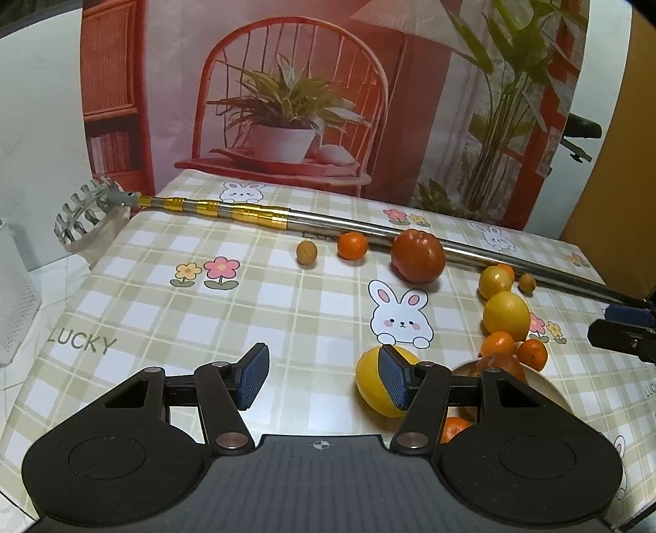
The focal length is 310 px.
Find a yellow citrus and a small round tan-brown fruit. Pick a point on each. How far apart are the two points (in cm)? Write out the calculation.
Yellow citrus: at (506, 313), depth ~ 28.1 cm
Small round tan-brown fruit: at (306, 250), depth ~ 34.7 cm
Gap across the image ~ 22.5 cm
Depth gap = 34.7 - 28.1 = 6.6 cm
Total distance = sqrt(gap across the image**2 + depth gap**2) = sqrt(22.5**2 + 6.6**2) = 23.4 cm
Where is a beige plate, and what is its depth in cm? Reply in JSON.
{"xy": [536, 380], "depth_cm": 23.9}
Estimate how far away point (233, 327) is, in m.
0.275
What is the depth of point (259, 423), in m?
0.212
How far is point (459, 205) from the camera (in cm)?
71.9
